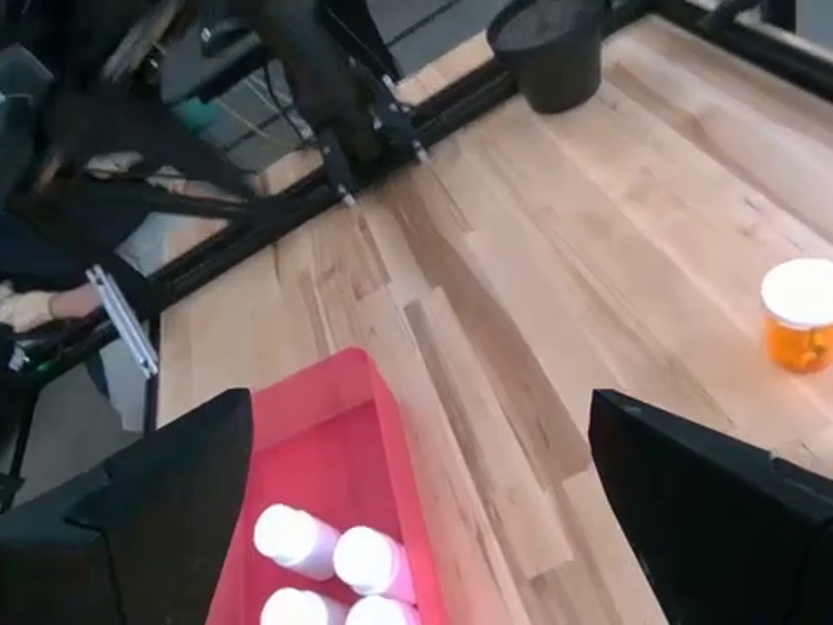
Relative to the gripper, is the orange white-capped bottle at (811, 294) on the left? No.
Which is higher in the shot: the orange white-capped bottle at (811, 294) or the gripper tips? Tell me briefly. In the shot, the orange white-capped bottle at (811, 294) appears higher than the gripper tips.
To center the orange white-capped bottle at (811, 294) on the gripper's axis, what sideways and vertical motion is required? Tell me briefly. Go 24.4 centimeters to the right and 4.9 centimeters down.
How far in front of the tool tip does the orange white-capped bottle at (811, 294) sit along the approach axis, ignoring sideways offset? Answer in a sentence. Along where the gripper points, the separation between its tips and the orange white-capped bottle at (811, 294) is 21.4 centimeters.
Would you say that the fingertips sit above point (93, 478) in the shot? Yes.
